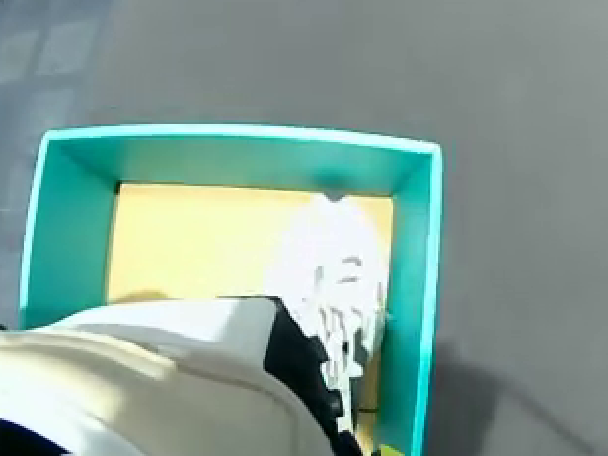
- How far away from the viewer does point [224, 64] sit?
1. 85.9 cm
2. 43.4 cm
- 2
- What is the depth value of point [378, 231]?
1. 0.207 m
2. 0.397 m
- 2
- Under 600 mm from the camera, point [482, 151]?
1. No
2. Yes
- 2
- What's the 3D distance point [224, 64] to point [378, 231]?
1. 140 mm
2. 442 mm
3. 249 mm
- 3
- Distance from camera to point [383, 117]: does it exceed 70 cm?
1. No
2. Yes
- 1
